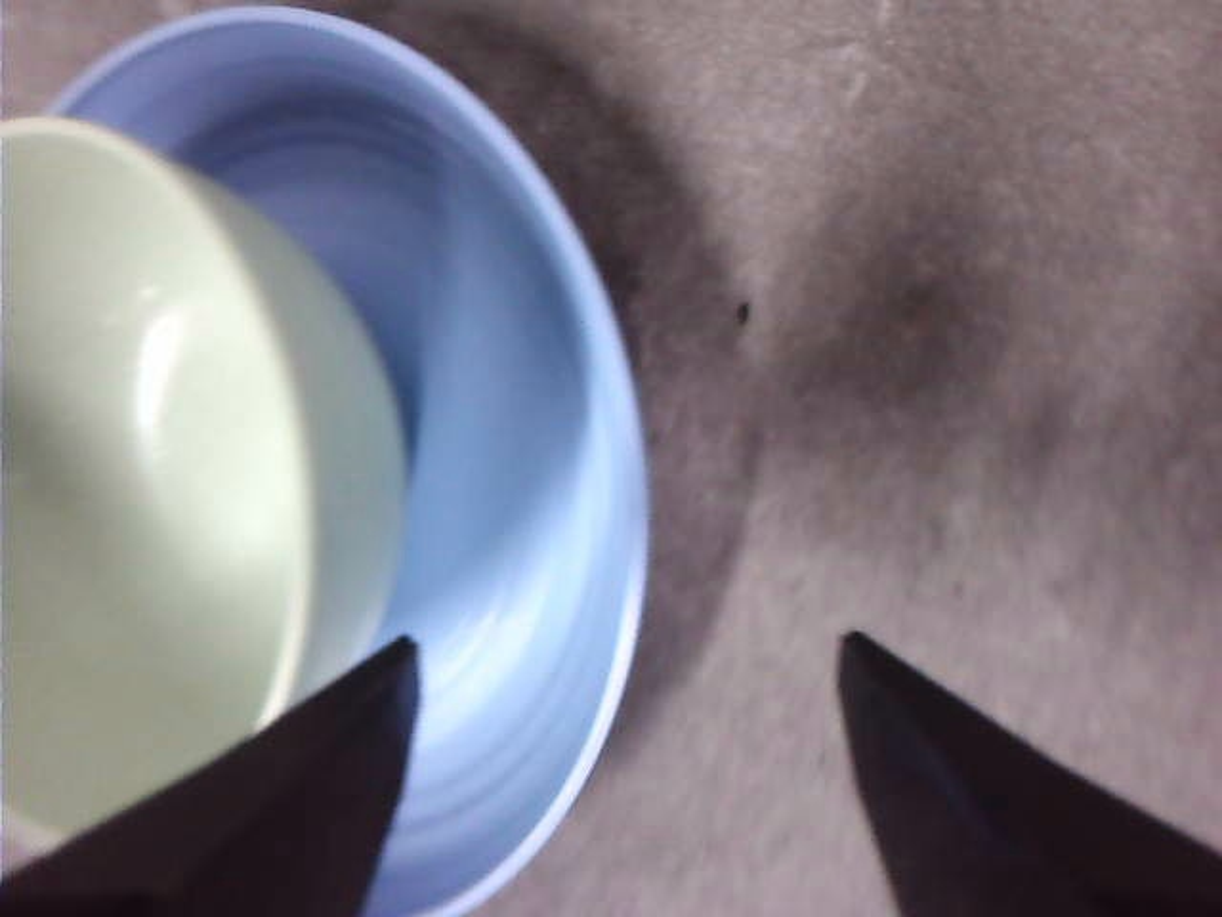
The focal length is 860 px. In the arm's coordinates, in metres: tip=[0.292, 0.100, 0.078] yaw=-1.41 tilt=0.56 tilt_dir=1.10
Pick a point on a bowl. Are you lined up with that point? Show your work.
Bowl: pixel (155, 480)
Spot straight below the gripper: (750, 595)
Gap right in the image ≈ -0.154 m
Gap up in the image ≈ 0.017 m
Image right, in the arm's axes = (cos(yaw), sin(yaw)) = (cos(-1.41), sin(-1.41)) = (0.160, -0.987)
Image up, in the arm's axes = (-sin(yaw), cos(yaw)) = (0.987, 0.160)
Move = gap right · image right + gap up · image up = -0.154 · (0.160, -0.987) + 0.017 · (0.987, 0.160) = (-0.008, 0.155) m
New position = tip + move = (0.292, 0.100) + (-0.008, 0.155) = (0.284, 0.255) m
Distance to move = √((-0.008)² + 0.155²) = 0.155 m
Lined up (within 0.02 m)? 0.155 ≥ 0.02, so no
